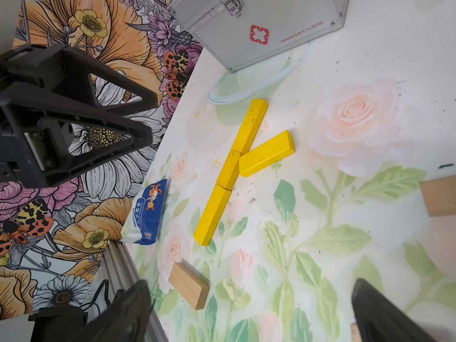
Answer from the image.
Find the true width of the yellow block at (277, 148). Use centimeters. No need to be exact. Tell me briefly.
The yellow block at (277, 148) is approximately 3 cm in width.

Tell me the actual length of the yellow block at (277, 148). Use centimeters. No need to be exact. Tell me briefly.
The span of the yellow block at (277, 148) along its longest direction is 9 cm.

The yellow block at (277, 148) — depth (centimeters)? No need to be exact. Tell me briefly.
The yellow block at (277, 148) is at a depth of 29 cm.

